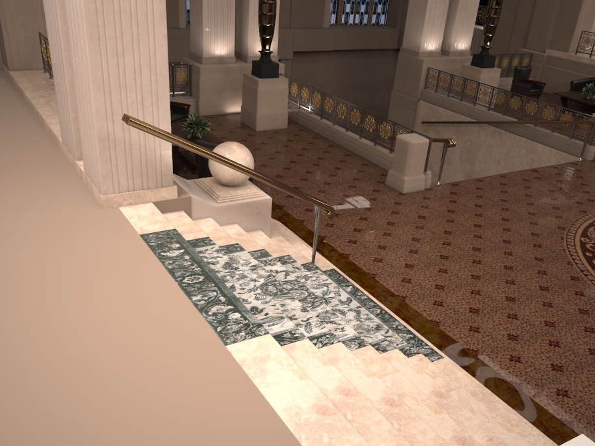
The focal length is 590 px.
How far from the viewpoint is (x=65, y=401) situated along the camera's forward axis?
10.6 ft

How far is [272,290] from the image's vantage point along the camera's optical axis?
16.4 feet

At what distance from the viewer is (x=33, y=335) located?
12.4 ft

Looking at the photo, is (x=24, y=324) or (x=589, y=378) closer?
(x=24, y=324)

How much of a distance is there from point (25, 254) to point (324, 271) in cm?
306

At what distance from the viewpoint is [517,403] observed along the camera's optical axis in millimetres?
4907

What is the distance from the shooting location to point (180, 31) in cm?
1839

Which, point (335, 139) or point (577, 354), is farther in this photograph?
point (335, 139)

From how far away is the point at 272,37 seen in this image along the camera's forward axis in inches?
452

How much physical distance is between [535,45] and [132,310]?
16887 millimetres

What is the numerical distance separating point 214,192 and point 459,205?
13.6 ft

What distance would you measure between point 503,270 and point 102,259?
15.6ft

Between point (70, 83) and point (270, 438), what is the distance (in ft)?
14.7

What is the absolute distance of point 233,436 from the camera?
308cm

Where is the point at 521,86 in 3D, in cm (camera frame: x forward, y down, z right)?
(1581, -355, 586)

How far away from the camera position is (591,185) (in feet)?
33.6

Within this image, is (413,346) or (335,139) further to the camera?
(335,139)

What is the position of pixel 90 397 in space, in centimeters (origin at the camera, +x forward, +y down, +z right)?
(328, 99, -118)

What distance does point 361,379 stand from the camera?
3988 millimetres

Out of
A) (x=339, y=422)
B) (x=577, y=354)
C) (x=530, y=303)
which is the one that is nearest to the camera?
(x=339, y=422)

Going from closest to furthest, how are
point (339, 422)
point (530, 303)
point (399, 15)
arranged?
1. point (339, 422)
2. point (530, 303)
3. point (399, 15)

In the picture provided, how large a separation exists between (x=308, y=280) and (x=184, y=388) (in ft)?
8.06

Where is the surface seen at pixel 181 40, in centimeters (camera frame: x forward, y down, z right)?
(1851, -550, -350)
